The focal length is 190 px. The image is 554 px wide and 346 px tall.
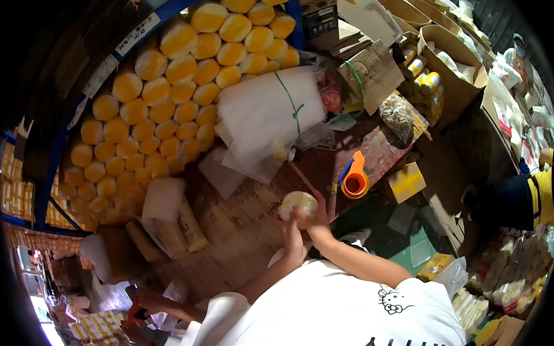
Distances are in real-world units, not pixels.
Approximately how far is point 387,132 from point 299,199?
52.2 centimetres

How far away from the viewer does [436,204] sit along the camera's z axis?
0.994 metres

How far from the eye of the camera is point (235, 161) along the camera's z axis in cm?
61.9

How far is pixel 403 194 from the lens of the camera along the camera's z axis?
0.964 m

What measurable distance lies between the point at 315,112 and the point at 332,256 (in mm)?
495

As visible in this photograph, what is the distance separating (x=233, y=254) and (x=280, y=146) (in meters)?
0.447

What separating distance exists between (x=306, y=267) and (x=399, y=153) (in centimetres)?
59.5

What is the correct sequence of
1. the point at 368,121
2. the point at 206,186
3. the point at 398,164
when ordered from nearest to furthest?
the point at 368,121 < the point at 206,186 < the point at 398,164

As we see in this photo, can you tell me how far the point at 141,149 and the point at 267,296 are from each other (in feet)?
2.048

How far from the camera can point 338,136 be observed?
71.0 cm

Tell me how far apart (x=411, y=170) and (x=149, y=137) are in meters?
1.382

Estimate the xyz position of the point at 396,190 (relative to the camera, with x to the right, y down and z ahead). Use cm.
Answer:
(74.4, 10.5, 98.8)

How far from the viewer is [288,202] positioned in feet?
1.426

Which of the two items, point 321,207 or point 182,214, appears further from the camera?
point 182,214

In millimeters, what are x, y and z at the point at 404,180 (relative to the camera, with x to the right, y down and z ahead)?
(804, 42, 979)

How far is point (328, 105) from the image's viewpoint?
0.690 m

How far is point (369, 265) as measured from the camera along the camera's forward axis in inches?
12.74

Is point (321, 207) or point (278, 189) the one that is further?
point (278, 189)

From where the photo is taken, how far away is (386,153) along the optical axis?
65.1 cm

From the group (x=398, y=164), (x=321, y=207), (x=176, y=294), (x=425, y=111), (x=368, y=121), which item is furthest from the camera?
(x=398, y=164)

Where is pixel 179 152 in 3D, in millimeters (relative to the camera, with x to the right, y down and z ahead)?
(-394, -84, 674)

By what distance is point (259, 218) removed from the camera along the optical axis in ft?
2.227

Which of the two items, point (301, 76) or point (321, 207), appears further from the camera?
point (301, 76)
